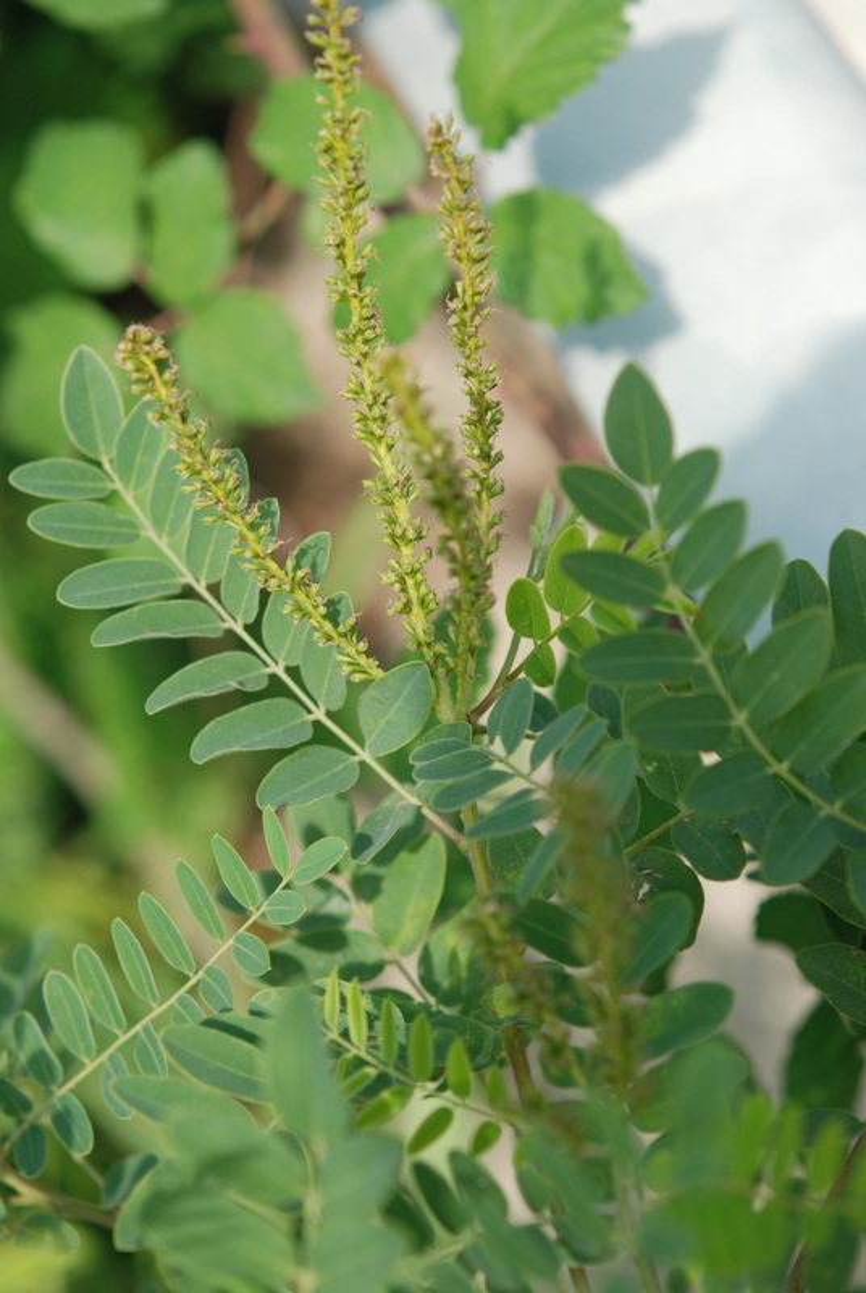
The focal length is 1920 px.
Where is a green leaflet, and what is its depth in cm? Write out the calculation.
Location: (159, 624)
Edges: (92, 632), (218, 616)
Size in pixels = √((218 − 92)² + (632 − 616)²) = 127 px
Physical size ≈ 3.1 cm
Depth = focal length × physical size / size in pixels = 1920 × 3.1 / 127 = 46.9 cm
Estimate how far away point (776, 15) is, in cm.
61.4
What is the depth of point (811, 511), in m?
0.565
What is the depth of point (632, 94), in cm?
63.2
